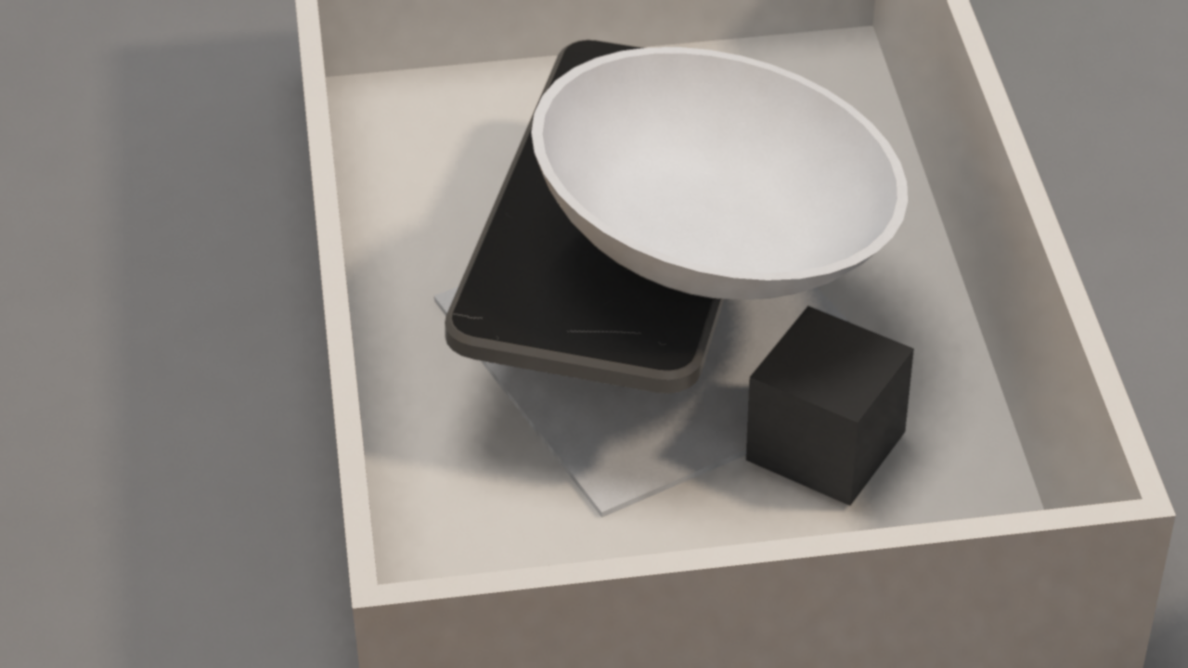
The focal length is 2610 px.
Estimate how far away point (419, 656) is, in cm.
63.1
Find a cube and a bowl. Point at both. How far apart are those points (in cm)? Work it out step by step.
Cube: at (828, 404), depth ≈ 71.2 cm
Bowl: at (717, 172), depth ≈ 76.8 cm
Difference across the image ≈ 7.2 cm
Depth difference = 76.8 - 71.2 = 5.6 cm
Distance = √(difference across the image² + depth difference²) = √(7.2² + 5.6²) = 9.1 cm
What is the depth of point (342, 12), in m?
0.858
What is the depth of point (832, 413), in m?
0.710
